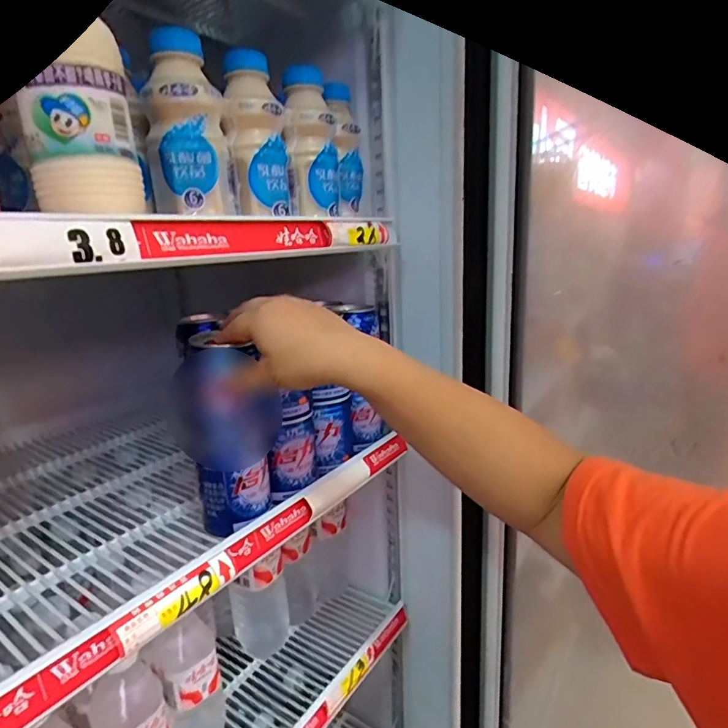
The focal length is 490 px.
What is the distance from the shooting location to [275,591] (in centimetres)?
63.5

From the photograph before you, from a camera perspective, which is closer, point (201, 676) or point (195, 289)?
point (201, 676)

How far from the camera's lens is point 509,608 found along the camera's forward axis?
61.1 centimetres

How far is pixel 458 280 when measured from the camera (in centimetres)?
54.3

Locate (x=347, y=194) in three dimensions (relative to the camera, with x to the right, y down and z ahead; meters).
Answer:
(-0.019, -0.189, 0.546)

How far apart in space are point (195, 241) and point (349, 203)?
0.803ft

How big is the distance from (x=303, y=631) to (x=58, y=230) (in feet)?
2.044

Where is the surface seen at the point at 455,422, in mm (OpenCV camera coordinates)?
(65, 42, 350)

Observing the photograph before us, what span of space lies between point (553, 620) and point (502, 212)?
478mm

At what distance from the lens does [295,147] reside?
48.6 centimetres

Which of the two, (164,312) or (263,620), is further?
(164,312)

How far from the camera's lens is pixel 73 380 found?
856mm

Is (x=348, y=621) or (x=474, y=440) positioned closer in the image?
(x=474, y=440)

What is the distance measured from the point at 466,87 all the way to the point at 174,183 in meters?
0.308

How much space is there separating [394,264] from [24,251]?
1.298 feet

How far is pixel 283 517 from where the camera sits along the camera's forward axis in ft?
1.519

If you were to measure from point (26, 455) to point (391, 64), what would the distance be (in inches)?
26.40

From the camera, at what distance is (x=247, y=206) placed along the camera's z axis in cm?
45.0

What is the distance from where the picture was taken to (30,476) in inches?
23.20

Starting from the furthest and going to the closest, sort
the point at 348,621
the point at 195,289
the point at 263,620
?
the point at 195,289
the point at 348,621
the point at 263,620

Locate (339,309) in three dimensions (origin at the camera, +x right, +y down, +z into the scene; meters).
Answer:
(-0.030, -0.066, 0.593)

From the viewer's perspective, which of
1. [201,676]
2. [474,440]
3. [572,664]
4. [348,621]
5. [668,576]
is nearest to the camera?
[668,576]

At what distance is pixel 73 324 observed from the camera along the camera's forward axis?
83.7cm
